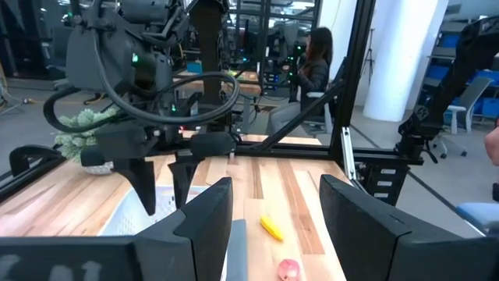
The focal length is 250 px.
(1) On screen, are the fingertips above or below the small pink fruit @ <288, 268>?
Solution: above
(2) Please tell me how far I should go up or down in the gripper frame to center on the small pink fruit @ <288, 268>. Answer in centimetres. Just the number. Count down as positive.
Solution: 22.7
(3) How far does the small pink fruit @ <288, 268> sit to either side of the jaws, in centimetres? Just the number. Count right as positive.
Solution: 4.0
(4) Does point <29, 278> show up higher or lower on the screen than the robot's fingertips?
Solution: lower
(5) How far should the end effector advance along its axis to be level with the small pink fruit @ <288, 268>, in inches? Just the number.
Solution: 6.8
